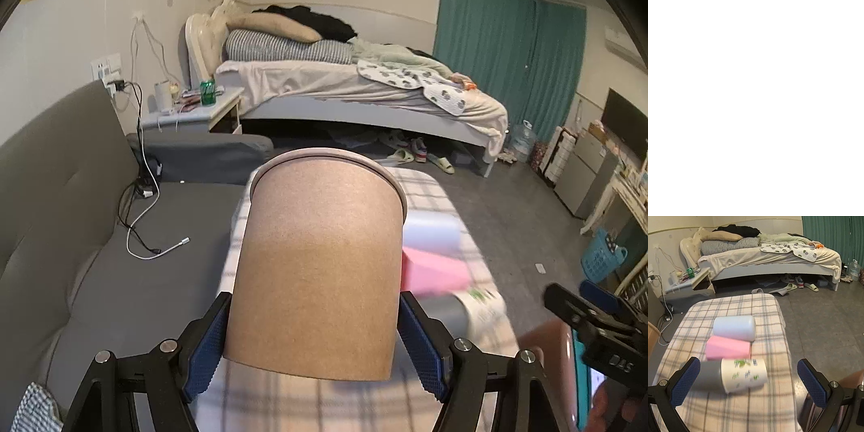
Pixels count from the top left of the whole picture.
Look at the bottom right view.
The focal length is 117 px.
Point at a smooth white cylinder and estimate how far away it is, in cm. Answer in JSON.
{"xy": [735, 327], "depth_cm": 28.0}
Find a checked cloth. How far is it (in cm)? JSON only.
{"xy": [734, 411], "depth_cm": 18.9}
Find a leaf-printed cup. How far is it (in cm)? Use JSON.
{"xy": [743, 374], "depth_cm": 19.3}
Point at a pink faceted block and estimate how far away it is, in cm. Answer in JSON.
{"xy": [727, 348], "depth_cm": 24.5}
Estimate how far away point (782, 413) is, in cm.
17.3
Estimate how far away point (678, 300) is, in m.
0.82
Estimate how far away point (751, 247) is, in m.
1.28
